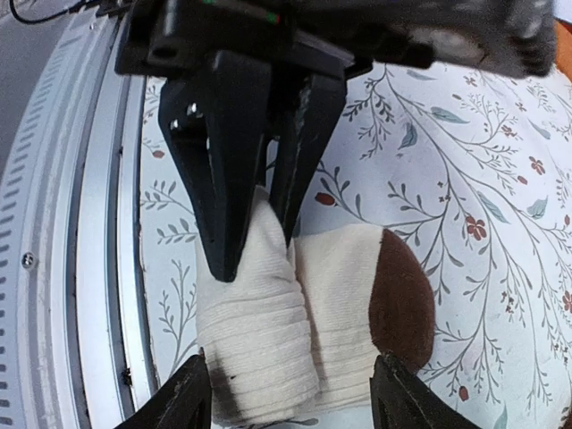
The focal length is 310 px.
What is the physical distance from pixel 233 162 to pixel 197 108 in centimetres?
2.2

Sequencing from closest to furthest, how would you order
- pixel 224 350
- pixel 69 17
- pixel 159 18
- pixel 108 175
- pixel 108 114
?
pixel 159 18 < pixel 224 350 < pixel 108 175 < pixel 108 114 < pixel 69 17

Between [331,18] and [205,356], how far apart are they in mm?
111

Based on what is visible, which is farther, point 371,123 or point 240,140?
point 371,123

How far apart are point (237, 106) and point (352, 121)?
0.120 metres

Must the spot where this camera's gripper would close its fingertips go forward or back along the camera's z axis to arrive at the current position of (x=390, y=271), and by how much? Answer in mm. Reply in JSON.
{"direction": "forward", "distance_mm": 31}

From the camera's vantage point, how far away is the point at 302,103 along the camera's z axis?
102mm

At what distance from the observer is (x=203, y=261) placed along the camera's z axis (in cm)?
11.9

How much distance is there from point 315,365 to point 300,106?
99 mm

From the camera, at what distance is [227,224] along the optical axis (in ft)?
0.321

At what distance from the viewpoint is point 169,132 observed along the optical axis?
116 mm

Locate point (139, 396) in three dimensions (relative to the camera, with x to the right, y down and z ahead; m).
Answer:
(-0.069, 0.086, 0.113)

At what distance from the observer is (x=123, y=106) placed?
19.6cm

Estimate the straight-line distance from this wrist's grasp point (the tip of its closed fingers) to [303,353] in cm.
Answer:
0.7

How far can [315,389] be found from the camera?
0.313ft

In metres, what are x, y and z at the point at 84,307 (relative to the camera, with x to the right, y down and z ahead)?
(-0.107, 0.050, 0.130)

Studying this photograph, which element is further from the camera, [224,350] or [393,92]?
[393,92]

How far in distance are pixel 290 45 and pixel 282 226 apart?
65 mm

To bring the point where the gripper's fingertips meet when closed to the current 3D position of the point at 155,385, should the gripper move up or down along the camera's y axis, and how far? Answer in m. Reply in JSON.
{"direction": "down", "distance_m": 0.028}

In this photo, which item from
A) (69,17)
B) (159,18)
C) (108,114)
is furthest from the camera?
(69,17)

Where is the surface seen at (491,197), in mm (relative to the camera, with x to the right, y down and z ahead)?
(129, -10, 164)

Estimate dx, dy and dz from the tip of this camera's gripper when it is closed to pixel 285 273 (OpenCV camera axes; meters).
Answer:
(-0.002, -0.030, 0.014)

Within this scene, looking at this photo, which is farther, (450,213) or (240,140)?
(450,213)

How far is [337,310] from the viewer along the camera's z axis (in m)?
0.119

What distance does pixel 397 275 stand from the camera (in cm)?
12.3

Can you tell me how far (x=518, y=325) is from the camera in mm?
128
